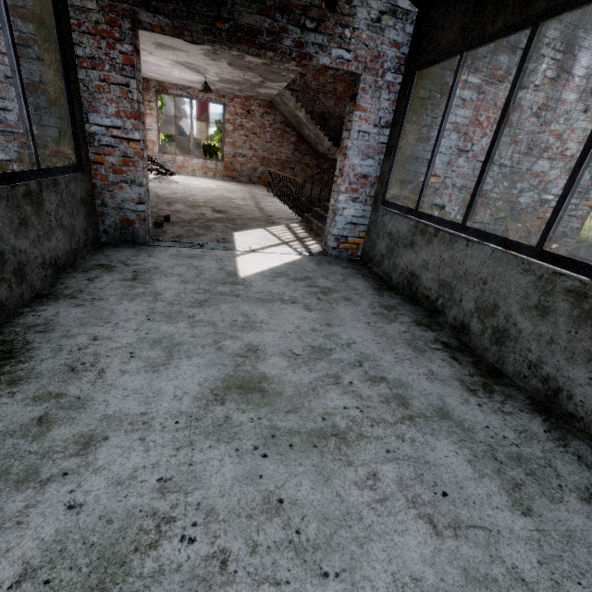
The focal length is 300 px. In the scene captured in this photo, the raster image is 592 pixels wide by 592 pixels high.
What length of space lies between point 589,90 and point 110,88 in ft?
20.1

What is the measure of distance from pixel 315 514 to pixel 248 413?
558 millimetres

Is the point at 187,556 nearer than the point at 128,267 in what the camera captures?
Yes

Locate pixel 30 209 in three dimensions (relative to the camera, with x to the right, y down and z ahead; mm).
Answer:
(-1990, -649, 2223)

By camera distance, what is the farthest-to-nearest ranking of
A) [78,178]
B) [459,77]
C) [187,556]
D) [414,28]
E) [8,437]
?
[414,28], [78,178], [459,77], [8,437], [187,556]

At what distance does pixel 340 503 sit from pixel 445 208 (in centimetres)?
439

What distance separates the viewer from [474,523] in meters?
1.18

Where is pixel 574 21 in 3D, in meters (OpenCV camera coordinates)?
(3.48, -3.42, 3.69)

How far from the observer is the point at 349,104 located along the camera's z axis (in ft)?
12.3

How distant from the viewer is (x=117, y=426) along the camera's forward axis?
136cm

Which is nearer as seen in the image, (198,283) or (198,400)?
(198,400)

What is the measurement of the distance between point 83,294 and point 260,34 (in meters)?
3.09

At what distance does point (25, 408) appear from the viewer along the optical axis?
1.38m

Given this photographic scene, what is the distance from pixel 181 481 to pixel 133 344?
1035 mm

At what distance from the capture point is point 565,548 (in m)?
1.14

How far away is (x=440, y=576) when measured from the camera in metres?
1.01

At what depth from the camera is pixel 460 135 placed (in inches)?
157

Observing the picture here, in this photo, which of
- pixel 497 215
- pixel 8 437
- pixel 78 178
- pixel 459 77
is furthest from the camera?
pixel 497 215

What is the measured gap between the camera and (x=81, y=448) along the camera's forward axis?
49.0 inches

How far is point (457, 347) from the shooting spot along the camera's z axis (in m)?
2.44

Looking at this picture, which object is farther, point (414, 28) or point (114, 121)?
point (414, 28)

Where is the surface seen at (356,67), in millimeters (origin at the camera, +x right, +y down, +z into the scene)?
(692, -2616, 3383)

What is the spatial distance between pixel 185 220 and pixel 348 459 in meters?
4.82
